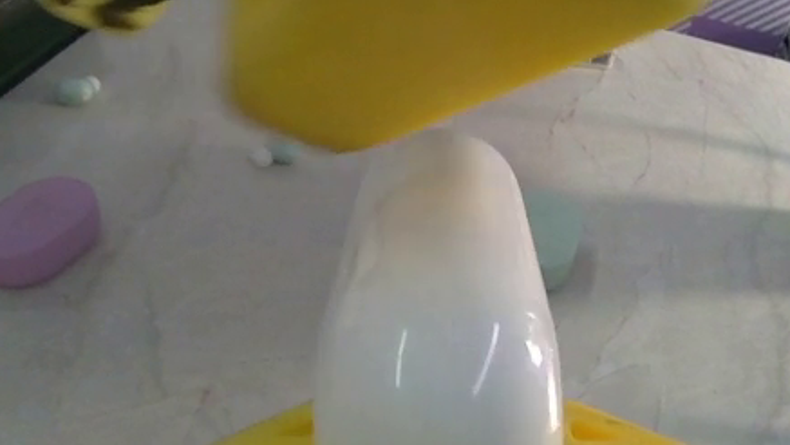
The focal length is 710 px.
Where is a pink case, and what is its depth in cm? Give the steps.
Pixel: (38, 232)
Opposite edges: (13, 194), (64, 269)
Apparent size = √((64 - 13)² + (269 - 194)²) = 91 px
Physical size ≈ 4.4 cm
Distance = focal length · physical size / apparent size = 710 · 4.4 / 91 = 34.3 cm
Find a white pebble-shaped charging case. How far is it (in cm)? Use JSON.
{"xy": [438, 373], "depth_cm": 5.7}
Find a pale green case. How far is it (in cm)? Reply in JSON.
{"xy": [550, 232], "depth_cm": 36.7}
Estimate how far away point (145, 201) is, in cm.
38.3
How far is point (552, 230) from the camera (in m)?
0.368
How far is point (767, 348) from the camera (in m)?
0.357
